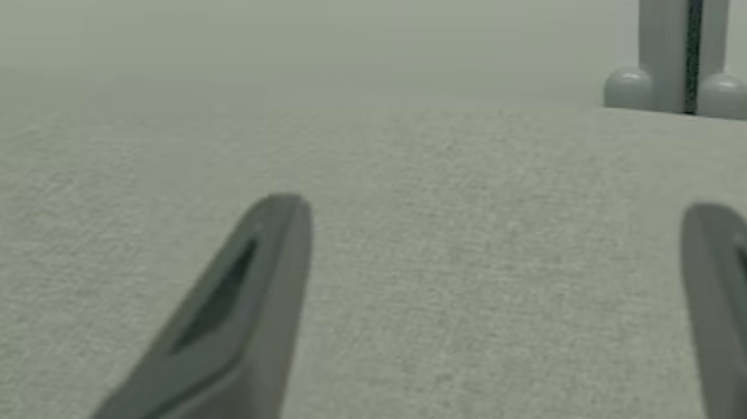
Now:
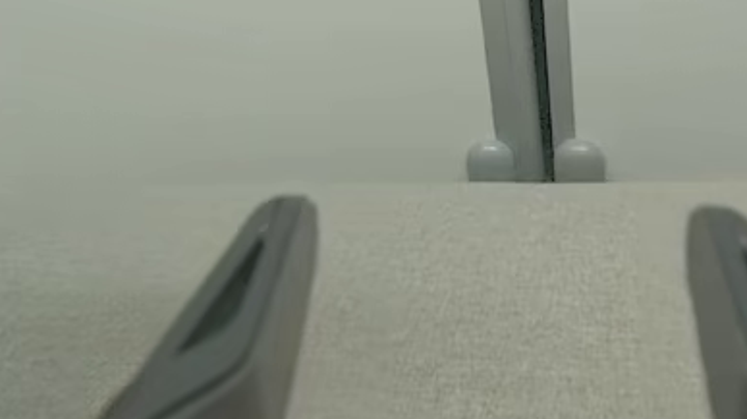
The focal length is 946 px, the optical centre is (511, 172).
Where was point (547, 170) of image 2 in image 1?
[687, 104]
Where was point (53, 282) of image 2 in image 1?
[208, 168]
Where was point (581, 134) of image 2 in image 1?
[729, 69]
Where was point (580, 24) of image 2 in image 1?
out of view
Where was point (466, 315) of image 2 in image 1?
[643, 248]
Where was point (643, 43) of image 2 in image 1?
out of view
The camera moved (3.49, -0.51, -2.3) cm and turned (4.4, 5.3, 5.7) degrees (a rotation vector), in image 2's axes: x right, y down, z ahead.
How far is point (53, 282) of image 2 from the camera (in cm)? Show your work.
Match in image 1: (208, 168)
Lens distortion: small
Corrected for the turn = (208, 168) rotated by (-4.4, -5.3, -5.7) degrees = (112, 278)
Disparity in x = 112 - 53 = 59 px
Pixels from centre = 112 - 511 = -399 px
Depth = (focal length × move right - pixels from centre × move ahead) / disparity = (946 × 3.49 - (-399) × (-2.3)) / 59 = (3301.54 - 917.7) / 59 = 2383.84 / 59 = 40.4 cm
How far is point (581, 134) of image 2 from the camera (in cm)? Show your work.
Match in image 1: (729, 69)
Lens distortion: small
Corrected for the turn = (729, 69) rotated by (-4.4, -5.3, -5.7) degrees = (630, 127)
Disparity in x = 630 - 581 = 49 px
Pixels from centre = 630 - 511 = 119 px
Depth = (focal length × move right - pixels from centre × move ahead) / disparity = (946 × 3.49 - 119 × (-2.3)) / 49 = (3301.54 - (-273.7)) / 49 = 3575.24 / 49 = 73.0 cm
